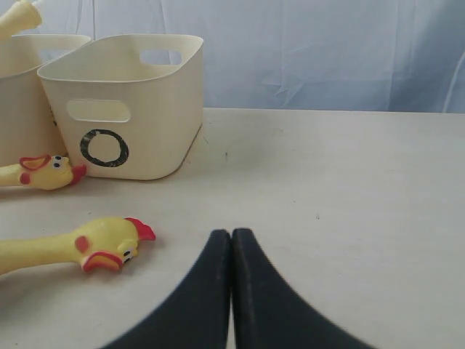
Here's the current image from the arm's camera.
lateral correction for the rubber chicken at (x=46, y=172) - left
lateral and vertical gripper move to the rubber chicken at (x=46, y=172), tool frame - 8.9 in left and 3.9 in down
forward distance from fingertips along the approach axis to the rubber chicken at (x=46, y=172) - 12.4 in
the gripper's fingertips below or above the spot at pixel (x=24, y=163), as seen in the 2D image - below
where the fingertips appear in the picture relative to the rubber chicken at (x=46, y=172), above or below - below
